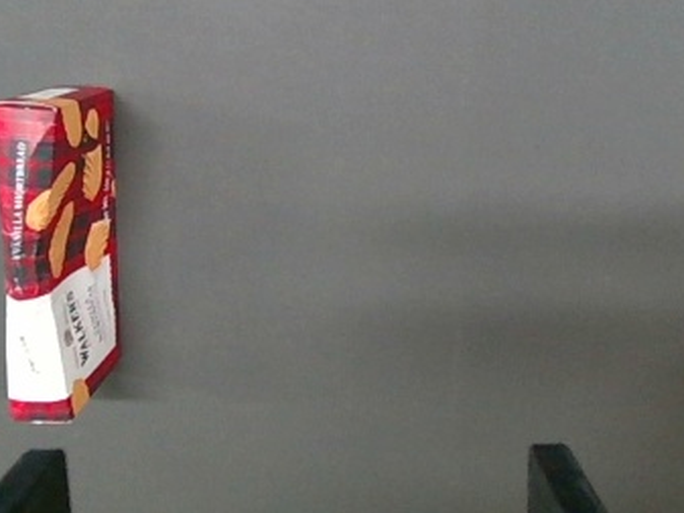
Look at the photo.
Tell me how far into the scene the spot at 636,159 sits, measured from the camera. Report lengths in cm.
The estimated depth of the spot at 636,159 from the camera is 54.7 centimeters.

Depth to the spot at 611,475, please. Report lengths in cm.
The camera is separated from the spot at 611,475 by 65.2 centimeters.

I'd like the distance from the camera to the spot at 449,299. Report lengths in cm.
By my estimate, the spot at 449,299 is 57.7 centimeters from the camera.

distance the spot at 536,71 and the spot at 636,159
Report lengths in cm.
Taking depth into account, the spot at 536,71 and the spot at 636,159 are 9.5 centimeters apart.

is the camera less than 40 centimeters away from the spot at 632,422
No

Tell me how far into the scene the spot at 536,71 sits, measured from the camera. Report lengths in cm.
Looking through the camera, the spot at 536,71 is about 52.8 centimeters away.

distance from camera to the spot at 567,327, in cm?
The spot at 567,327 sits 58.5 centimeters from the camera.

